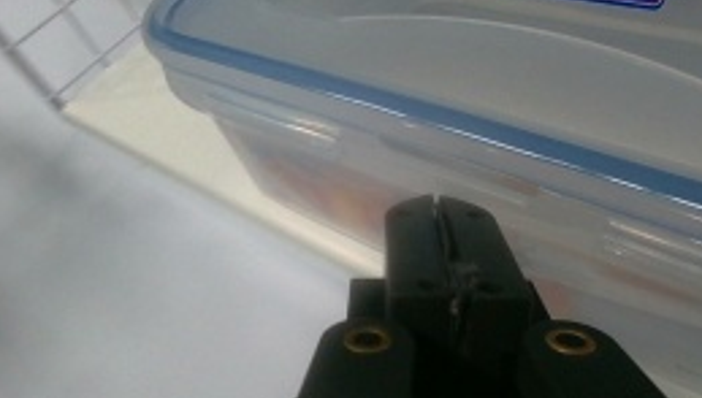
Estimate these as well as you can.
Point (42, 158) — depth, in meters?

0.266 meters.

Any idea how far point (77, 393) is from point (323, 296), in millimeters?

82 millimeters.

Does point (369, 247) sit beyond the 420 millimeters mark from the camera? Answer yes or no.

No.

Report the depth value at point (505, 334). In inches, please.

3.0 inches.

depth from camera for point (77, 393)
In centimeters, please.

18.3 centimeters.

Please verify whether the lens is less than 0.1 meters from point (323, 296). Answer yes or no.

No.

